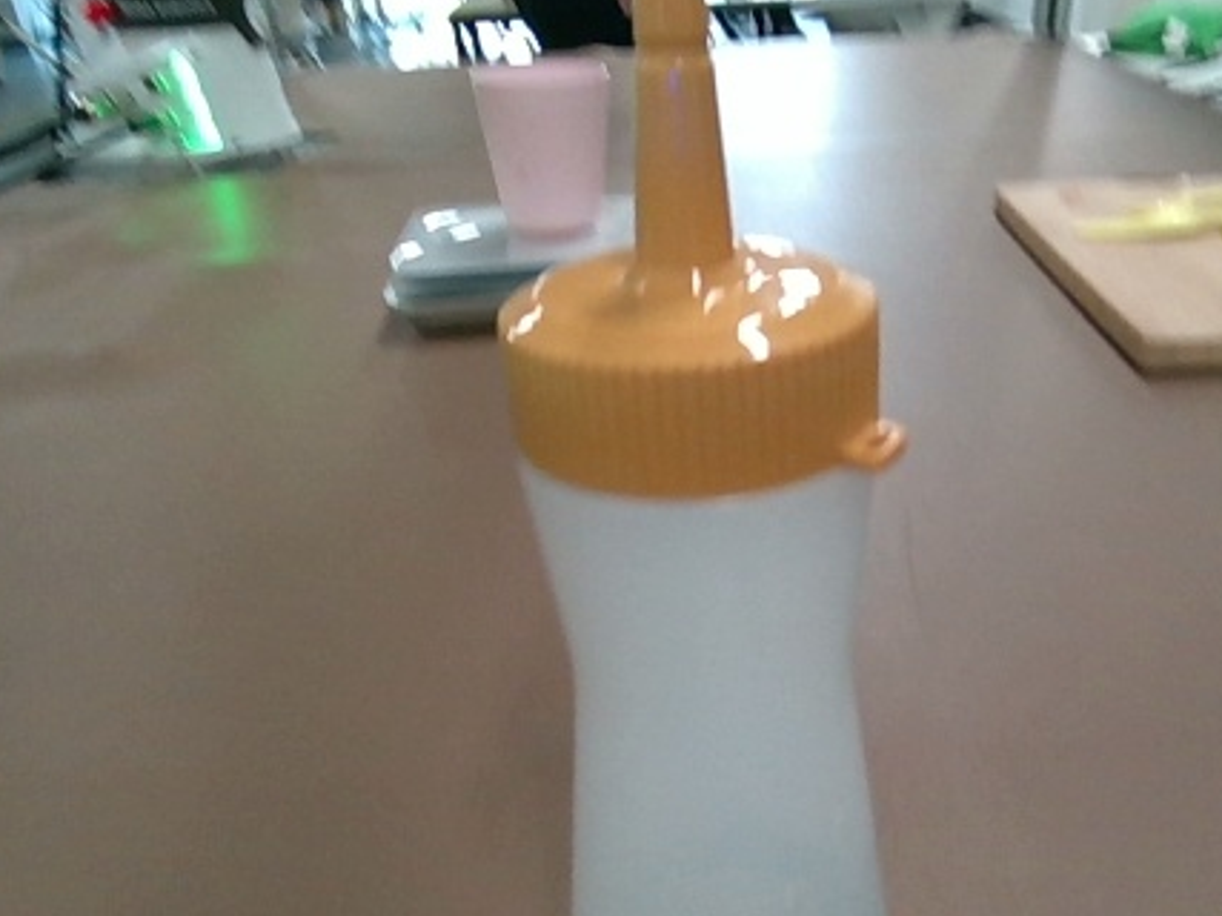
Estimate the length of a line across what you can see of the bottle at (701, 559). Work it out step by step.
Real size ≈ 4.8 cm
Edge pixels: (549, 575), (865, 543)
Size in the image = √((865 - 549)² + (575 - 543)²) = 318 px
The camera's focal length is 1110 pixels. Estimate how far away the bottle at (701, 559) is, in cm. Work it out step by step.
Depth = focal length · real size / size in the image = 1110 · 4.8 / 318 = 16.8 cm
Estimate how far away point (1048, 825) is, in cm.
28.5
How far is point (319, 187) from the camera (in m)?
0.961
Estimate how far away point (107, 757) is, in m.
0.319
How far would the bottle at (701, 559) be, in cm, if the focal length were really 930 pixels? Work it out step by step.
Depth = focal length · real size / size in the image = 930 · 4.8 / 318 = 14.0 cm
